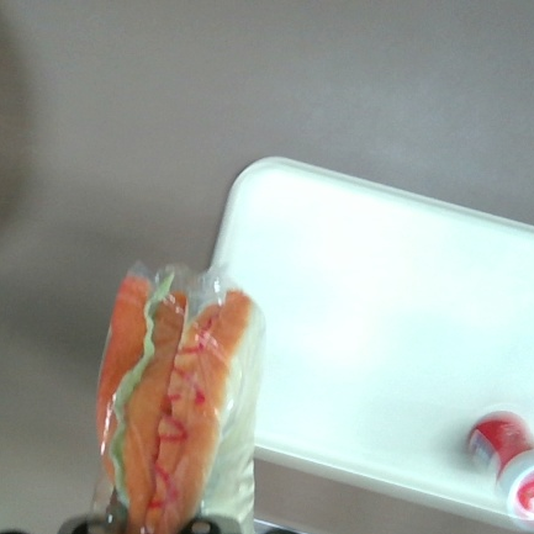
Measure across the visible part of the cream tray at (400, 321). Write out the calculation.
Real size ~ 27.8 cm
Opposite edges: (370, 490), (447, 205)
Size in the image = sqrt((447 - 370)**2 + (490 - 205)**2) = 295 px
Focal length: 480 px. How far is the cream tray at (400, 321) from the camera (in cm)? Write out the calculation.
Distance = focal length * real size / size in the image = 480 * 27.8 / 295 = 45.2 cm
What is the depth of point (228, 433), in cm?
14.5
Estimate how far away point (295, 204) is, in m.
0.405
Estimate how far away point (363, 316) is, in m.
0.424
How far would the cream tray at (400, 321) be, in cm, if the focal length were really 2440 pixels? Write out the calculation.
Distance = focal length * real size / size in the image = 2440 * 27.8 / 295 = 229.9 cm
